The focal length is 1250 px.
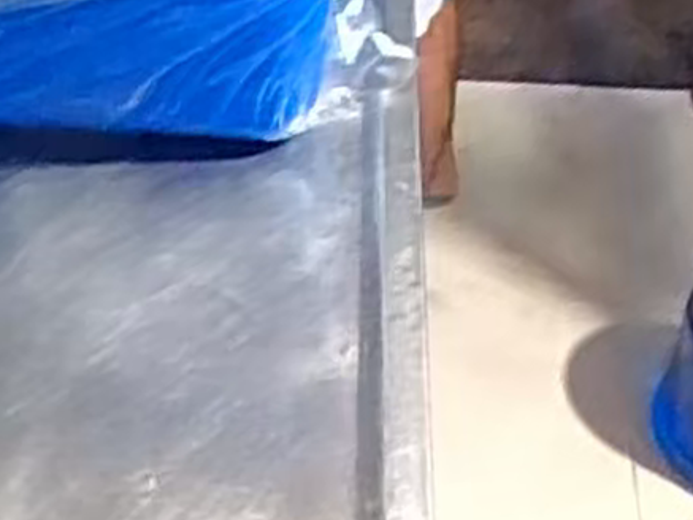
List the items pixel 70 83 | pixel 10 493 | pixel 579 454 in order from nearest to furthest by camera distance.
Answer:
1. pixel 10 493
2. pixel 70 83
3. pixel 579 454

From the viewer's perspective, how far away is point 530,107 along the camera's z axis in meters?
2.326

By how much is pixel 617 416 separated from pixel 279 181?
113.5 cm

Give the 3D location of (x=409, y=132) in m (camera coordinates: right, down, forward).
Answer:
(0.040, -0.085, 0.872)

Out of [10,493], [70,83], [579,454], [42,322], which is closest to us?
[10,493]

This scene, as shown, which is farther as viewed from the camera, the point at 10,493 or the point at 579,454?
the point at 579,454

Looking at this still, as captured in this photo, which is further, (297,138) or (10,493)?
(297,138)

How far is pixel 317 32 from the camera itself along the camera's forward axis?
2.727ft

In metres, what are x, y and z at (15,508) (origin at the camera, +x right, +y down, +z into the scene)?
(-0.172, 0.131, 0.632)

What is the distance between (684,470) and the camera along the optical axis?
1.821 metres

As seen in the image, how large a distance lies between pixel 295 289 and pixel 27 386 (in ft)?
0.587

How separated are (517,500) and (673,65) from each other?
3.062 feet

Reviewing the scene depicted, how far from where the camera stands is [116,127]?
840 millimetres

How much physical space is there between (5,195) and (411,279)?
10.82 inches

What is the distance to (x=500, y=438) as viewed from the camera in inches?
79.12

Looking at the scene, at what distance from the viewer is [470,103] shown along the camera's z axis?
229.1cm

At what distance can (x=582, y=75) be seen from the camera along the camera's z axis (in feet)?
8.033

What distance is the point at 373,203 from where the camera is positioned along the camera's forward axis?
2.734 ft

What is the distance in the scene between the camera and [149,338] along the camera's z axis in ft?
2.416

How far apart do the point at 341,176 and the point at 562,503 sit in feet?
4.187

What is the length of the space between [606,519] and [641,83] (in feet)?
2.800

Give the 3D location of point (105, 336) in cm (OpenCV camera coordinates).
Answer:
(-14.3, 4.6, 73.5)

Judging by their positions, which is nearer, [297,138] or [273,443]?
[273,443]
